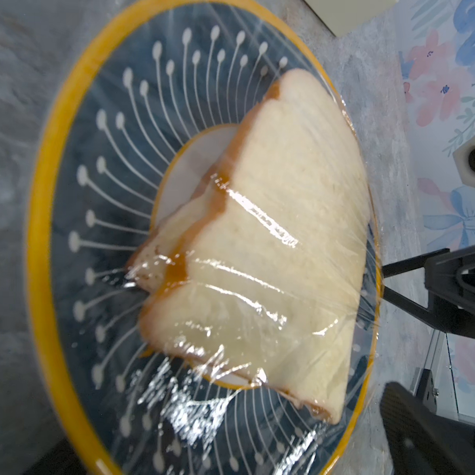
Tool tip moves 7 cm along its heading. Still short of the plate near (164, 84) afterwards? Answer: Nope.
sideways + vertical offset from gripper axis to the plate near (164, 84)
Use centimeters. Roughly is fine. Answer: 4 left, then 9 up
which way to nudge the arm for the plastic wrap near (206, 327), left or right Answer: left
